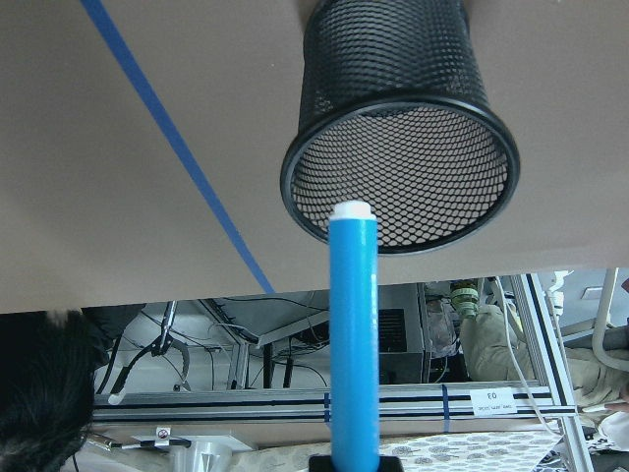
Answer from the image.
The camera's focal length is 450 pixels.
<question>Compute the depth of the spot at pixel (46, 32) in camera coordinates. Write numbers in words.</question>
<answer>twenty-three centimetres</answer>
<question>Where along the depth axis is the spot at pixel (465, 442), counting from the camera? Write numbers in words.</question>
<answer>one hundred two centimetres</answer>
<question>Checking: how far is the spot at pixel (586, 90) from my camera right now? Write numbers in words.</question>
<answer>twenty-five centimetres</answer>
<question>checking depth order, the spot at pixel (232, 60) or the spot at pixel (561, 184) nearer the camera?</question>
<answer>the spot at pixel (232, 60)</answer>
<question>Checking: how far is the spot at pixel (427, 337) from my camera right now? Write numbers in words.</question>
<answer>one hundred forty-five centimetres</answer>
<question>Give me the range from the camera to the spot at pixel (506, 415). Write numbers in words.</question>
<answer>eighty-eight centimetres</answer>
<question>Can you measure the spot at pixel (561, 184) to the spot at pixel (465, 442)? Write numbers in words.</question>
<answer>eighty-eight centimetres</answer>
<question>In three-dimensional space, how far apart are the spot at pixel (46, 32) and the spot at pixel (232, 60)? Write numbers in words.</question>
<answer>ten centimetres</answer>
